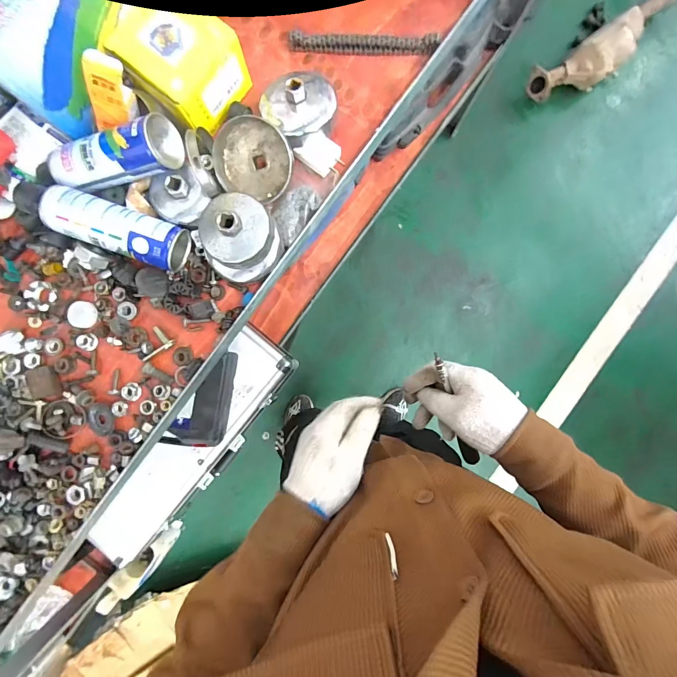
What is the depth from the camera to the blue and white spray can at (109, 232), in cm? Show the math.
Edges: (9, 190), (189, 254)
True span across the view ≈ 22.2 cm
Apparent span = sqrt((189 - 9)^2 + (254 - 190)^2) = 191 px
Focal length ≈ 360 px
Distance from the camera = focal length * true span / apparent span = 360 * 22.2 / 191 = 41.8 cm
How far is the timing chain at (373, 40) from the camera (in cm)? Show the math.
Edges: (286, 41), (438, 45)
True span across the view ≈ 19.2 cm
Apparent span = sqrt((438 - 286)^2 + (45 - 41)^2) = 152 px
Distance from the camera = focal length * true span / apparent span = 360 * 19.2 / 152 = 45.5 cm
